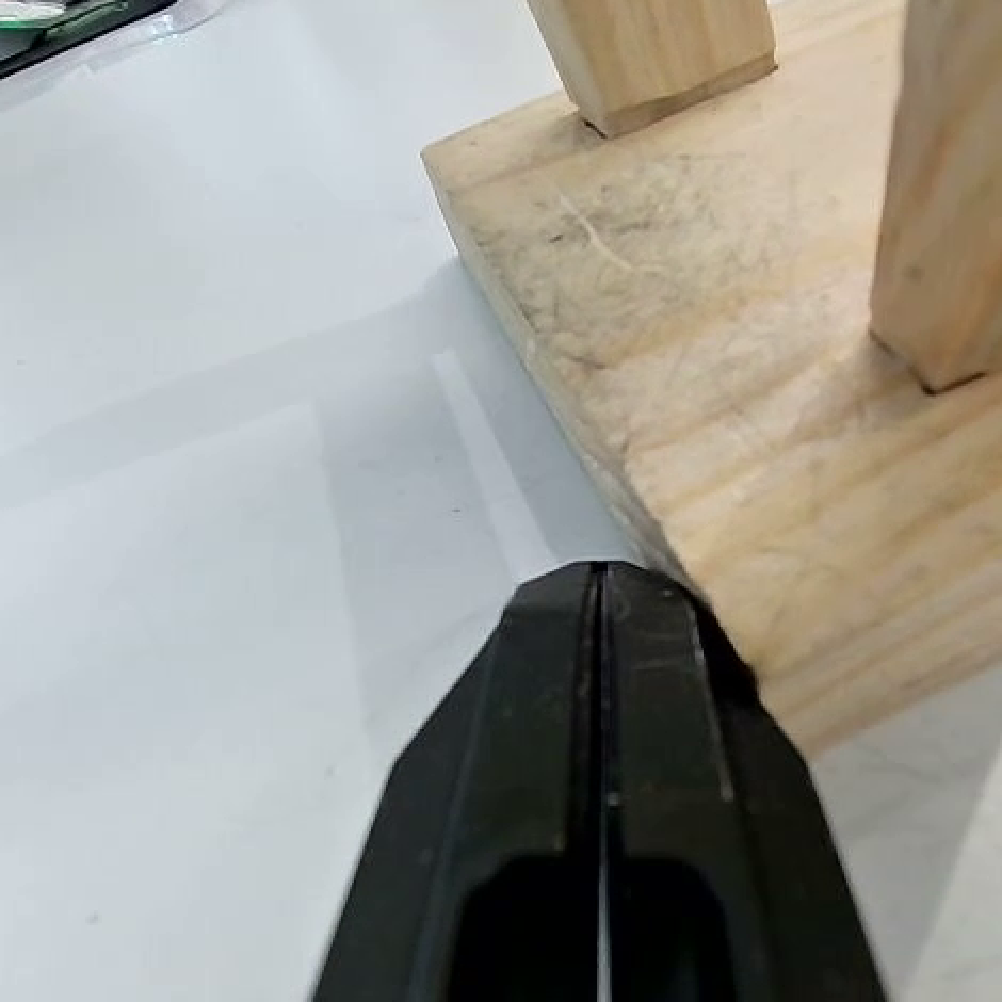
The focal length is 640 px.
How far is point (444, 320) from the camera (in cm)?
17.1
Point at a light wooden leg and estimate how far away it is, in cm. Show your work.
Location: (644, 47)
Edge pixels: (553, 57), (772, 57)
Size in pixels = 772 - 553 = 219 px
Actual size ≈ 4.9 cm
Distance = focal length · actual size / size in pixels = 640 · 4.9 / 219 = 14.3 cm
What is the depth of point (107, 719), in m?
0.115
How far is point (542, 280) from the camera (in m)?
0.114
